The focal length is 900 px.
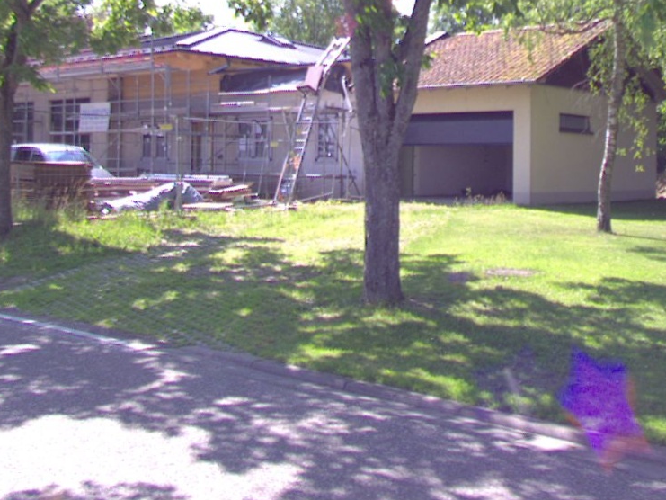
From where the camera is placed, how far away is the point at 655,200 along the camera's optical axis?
86.7 feet

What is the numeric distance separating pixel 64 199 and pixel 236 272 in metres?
6.55

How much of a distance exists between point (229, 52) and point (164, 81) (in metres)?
3.25

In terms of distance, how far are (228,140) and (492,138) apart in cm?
1039

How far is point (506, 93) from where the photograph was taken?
23.7 metres

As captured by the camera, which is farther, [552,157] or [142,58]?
[142,58]

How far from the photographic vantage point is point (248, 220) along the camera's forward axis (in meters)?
17.6

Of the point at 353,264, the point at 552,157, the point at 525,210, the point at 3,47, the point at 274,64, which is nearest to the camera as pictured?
the point at 353,264

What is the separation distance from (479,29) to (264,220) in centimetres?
676

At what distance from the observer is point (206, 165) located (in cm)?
3010

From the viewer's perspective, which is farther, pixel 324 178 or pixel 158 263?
pixel 324 178

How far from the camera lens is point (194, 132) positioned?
3008 centimetres

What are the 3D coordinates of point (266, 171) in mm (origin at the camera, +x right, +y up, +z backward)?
(-2223, 2630, -30545)

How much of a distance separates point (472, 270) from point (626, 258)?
2.56 meters

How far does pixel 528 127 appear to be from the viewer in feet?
76.7

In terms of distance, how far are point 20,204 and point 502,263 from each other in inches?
354

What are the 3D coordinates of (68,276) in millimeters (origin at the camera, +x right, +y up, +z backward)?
(-3317, -295, -11723)

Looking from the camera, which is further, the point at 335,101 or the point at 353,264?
the point at 335,101

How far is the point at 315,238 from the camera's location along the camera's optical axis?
607 inches

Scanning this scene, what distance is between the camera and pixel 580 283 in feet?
32.7

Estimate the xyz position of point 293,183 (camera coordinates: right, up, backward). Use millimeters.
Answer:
(-1112, 1892, -25859)

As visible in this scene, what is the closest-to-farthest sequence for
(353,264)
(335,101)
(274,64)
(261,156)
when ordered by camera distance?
(353,264) → (335,101) → (261,156) → (274,64)

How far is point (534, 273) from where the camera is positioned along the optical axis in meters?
10.5
